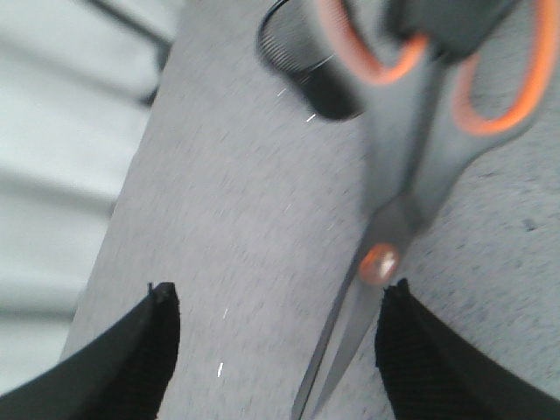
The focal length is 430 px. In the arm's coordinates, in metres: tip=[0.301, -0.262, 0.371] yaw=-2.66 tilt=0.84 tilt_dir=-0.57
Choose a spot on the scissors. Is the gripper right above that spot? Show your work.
Scissors: at (429, 131)
Going straight down, the gripper lands at: (430, 339)
Offset right in the picture ≈ 0.034 m
Offset up in the picture ≈ 0.086 m
Picture right, in the arm's axes = (cos(yaw), sin(yaw)) = (cos(-2.66), sin(-2.66)) = (-0.886, -0.463)
Picture up, in the arm's axes = (-sin(yaw), cos(yaw)) = (0.463, -0.886)
Move = offset right * picture right + offset up * picture up = 0.034 * (-0.886, -0.463) + 0.086 * (0.463, -0.886) = (0.010, -0.092) m
Target = tip + move = (0.301, -0.262) + (0.010, -0.092) = (0.311, -0.354) m
Distance to move = sqrt(0.010^2 + (-0.092)^2) = 0.093 m
Lined up (within 0.02 m)? 0.093 >= 0.02, so no
